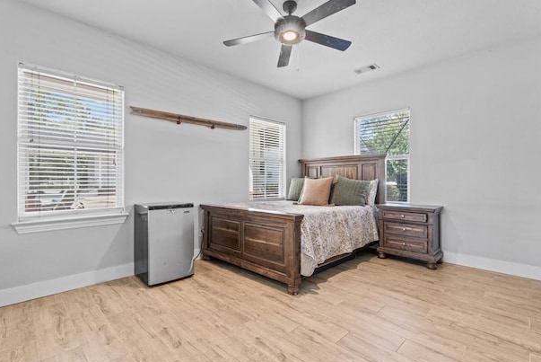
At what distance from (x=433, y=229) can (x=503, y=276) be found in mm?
836

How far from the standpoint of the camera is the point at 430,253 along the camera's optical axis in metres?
3.31

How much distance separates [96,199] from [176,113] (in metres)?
1.39

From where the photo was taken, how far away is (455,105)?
3.54m

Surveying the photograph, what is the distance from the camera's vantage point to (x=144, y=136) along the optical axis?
3226 mm

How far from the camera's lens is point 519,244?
10.1ft

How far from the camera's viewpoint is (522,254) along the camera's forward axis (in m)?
3.06

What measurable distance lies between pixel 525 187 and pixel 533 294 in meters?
1.17

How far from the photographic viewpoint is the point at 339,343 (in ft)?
5.87

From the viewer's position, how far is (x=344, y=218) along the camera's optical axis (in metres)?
3.36

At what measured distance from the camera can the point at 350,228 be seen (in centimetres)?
343

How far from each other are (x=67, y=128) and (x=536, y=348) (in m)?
4.20

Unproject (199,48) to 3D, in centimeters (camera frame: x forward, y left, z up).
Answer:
(329, 86, 160)

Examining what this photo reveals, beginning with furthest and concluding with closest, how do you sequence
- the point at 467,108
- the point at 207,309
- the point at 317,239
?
the point at 467,108, the point at 317,239, the point at 207,309

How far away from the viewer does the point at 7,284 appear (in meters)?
2.35

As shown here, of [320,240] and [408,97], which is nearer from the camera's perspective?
[320,240]

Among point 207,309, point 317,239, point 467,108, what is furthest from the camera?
point 467,108

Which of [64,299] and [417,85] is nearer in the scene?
[64,299]

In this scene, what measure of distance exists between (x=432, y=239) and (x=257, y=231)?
2.16m

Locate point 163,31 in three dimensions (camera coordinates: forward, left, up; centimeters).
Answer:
(293, 115, 161)

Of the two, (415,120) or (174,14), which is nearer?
(174,14)

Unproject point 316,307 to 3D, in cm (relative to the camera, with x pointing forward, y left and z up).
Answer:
(230, -39, -108)

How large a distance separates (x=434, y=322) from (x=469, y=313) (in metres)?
0.38
